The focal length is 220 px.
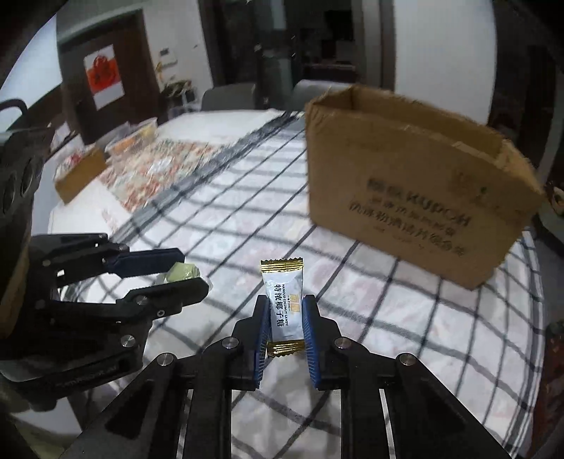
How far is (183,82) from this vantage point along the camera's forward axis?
157.7 centimetres

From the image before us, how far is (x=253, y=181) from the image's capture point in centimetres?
36.6

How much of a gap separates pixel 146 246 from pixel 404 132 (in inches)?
14.11

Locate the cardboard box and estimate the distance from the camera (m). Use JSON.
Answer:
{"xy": [405, 177], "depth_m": 0.157}

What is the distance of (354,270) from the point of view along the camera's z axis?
0.755 ft

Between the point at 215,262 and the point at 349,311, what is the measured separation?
0.541ft

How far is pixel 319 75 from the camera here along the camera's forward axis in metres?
2.638

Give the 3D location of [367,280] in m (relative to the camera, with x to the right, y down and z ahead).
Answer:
(0.089, 0.040, 0.220)

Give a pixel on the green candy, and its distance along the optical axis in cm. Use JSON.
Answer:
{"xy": [183, 273], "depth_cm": 13.8}

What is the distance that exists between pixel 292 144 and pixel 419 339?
1.472ft

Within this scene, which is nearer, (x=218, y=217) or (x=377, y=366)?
(x=377, y=366)

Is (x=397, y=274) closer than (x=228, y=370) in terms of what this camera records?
No

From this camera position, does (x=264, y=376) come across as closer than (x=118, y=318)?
No

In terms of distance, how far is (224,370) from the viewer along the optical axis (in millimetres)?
64

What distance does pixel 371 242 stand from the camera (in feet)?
0.790

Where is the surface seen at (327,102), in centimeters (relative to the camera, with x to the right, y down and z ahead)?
(4.5, -15.1, 19.5)

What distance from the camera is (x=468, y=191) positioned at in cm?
12.4

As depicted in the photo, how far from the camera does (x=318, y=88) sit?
604 millimetres

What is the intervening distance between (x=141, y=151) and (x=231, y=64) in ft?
4.991
